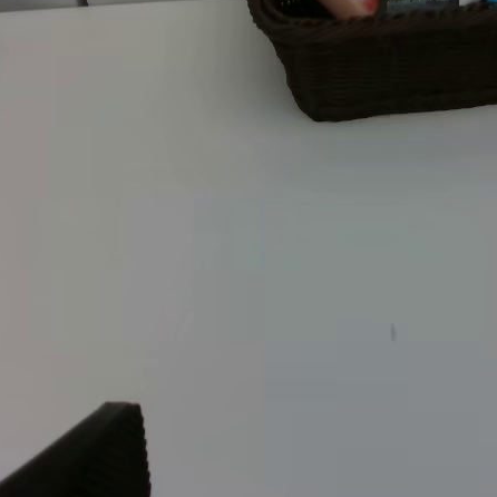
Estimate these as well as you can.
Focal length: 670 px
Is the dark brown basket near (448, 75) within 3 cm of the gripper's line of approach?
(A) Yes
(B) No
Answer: B
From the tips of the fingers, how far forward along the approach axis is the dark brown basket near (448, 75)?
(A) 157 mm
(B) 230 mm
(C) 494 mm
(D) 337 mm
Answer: D
